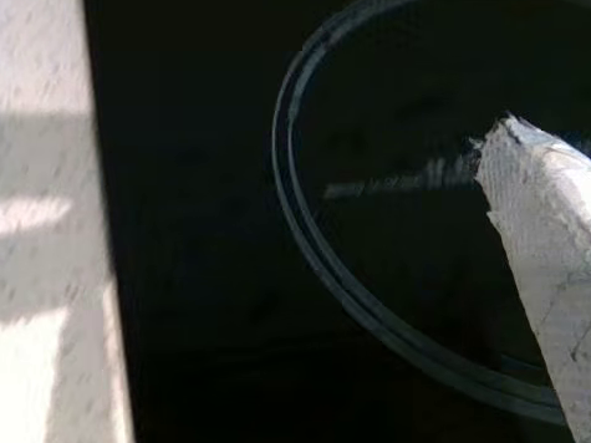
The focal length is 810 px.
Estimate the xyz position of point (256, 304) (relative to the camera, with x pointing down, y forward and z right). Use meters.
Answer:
(0.027, 0.269, -0.014)

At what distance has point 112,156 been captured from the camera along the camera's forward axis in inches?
11.43

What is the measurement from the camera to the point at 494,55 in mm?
345

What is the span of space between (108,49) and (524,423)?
19.8 cm

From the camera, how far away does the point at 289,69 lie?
0.325m

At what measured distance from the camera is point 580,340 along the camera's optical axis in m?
0.102

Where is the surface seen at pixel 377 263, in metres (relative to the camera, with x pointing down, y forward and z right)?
(0.014, 0.285, 0.026)

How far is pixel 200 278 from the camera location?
271 millimetres

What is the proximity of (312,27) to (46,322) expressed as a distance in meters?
0.164

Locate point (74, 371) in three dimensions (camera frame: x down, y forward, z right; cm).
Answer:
(4.8, 25.3, -7.1)

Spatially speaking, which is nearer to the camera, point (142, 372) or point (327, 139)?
point (142, 372)

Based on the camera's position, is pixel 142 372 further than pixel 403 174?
No

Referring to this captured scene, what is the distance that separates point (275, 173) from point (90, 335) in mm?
89

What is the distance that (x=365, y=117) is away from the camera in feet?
1.042

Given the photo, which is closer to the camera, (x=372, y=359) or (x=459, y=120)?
(x=372, y=359)

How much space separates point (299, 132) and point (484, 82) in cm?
7.8

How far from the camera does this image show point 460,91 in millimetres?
332

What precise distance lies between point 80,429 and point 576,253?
18.3cm

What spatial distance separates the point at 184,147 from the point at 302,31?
7.7 centimetres

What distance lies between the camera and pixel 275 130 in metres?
0.308

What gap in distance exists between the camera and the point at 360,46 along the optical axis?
0.337m
